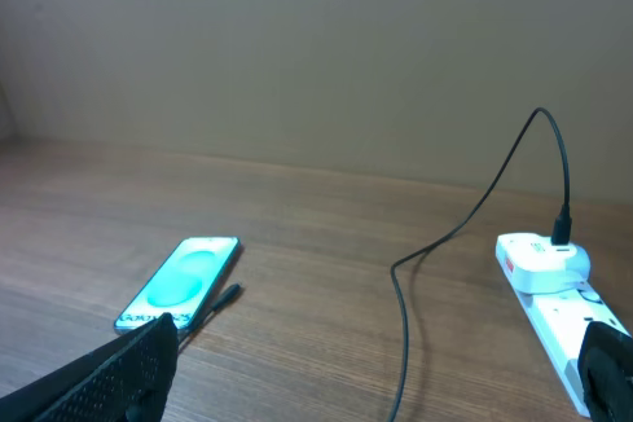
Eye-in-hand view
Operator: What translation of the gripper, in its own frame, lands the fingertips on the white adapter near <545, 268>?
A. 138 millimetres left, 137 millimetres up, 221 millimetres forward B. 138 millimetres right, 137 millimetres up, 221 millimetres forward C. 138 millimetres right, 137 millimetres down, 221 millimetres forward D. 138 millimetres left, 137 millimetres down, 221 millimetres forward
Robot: C.
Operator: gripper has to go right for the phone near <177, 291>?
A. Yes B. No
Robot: B.
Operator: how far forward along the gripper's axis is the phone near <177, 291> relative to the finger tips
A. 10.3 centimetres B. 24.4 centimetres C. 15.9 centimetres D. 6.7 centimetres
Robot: B.
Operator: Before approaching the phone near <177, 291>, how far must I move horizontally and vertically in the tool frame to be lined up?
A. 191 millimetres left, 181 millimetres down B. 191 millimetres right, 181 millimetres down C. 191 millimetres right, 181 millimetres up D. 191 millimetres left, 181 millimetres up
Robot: A.
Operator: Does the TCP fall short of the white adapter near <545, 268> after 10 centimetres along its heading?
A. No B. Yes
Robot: B.
